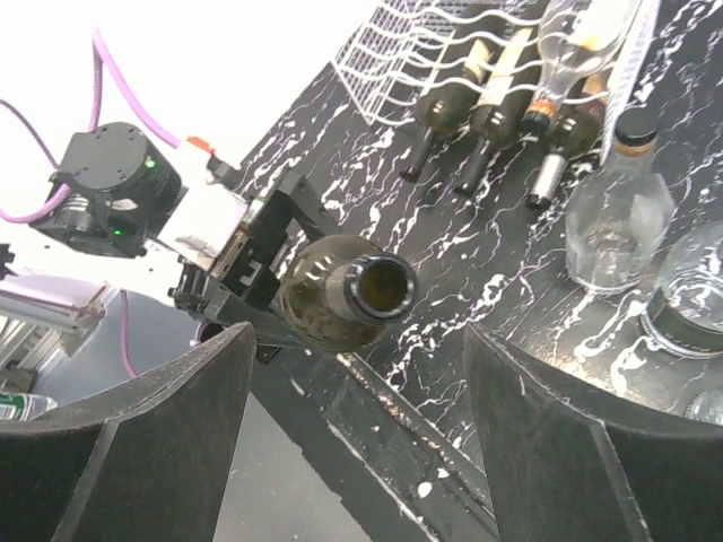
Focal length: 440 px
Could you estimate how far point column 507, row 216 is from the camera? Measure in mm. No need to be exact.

600 mm

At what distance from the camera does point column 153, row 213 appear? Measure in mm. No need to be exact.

330 mm

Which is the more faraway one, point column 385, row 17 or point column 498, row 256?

Point column 385, row 17

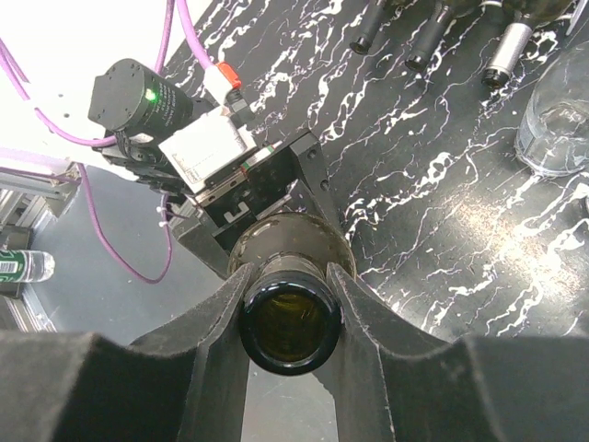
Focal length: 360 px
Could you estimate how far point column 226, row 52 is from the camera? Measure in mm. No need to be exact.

651 mm

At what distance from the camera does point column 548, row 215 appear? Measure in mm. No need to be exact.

422 mm

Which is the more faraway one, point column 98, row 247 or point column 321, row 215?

Point column 98, row 247

